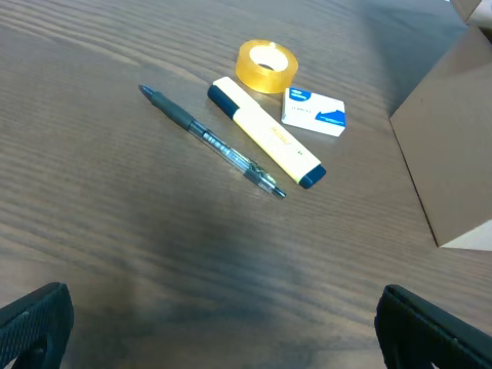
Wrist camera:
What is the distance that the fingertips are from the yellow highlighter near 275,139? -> about 0.178 m
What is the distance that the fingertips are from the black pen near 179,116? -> about 0.184 m
